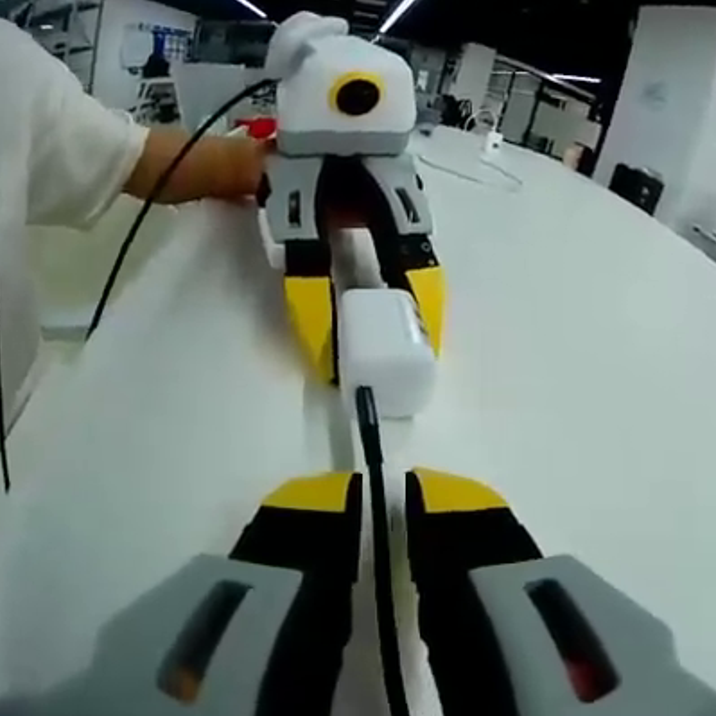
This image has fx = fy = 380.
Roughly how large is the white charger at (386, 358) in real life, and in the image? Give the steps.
Physical size: about 5.5 cm
Edge pixels: (386, 289), (386, 417)
Size in the image = 417 - 289 = 128 px
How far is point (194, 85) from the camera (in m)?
1.106
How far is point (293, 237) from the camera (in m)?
0.182
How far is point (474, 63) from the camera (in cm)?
502.0
